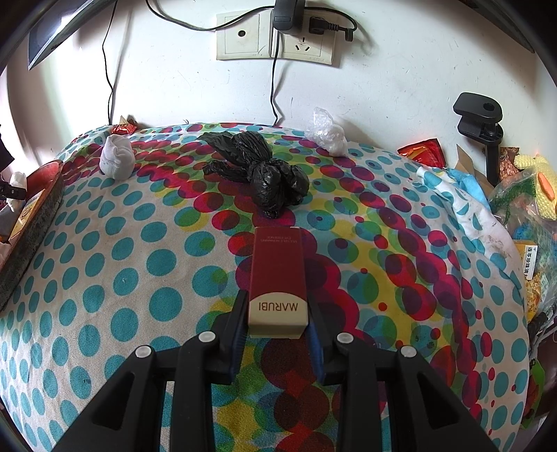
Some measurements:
Prompt: Is point (225, 255) more distant from the camera than 10cm?
Response: Yes.

Prompt: Is the dark-red carton at (276, 278) more distant from the camera than 20cm?
Response: No.

Prompt: Is point (251, 84) more distant from the camera than 50cm?
Response: No.

Prompt: Is point (114, 272) more distant from the camera than 30cm?
Response: No.

Prompt: Is point (289, 358) more distant from the camera than 7cm?
Response: Yes.

Prompt: Is point (175, 294) more distant from the camera than 30cm?
Response: No.

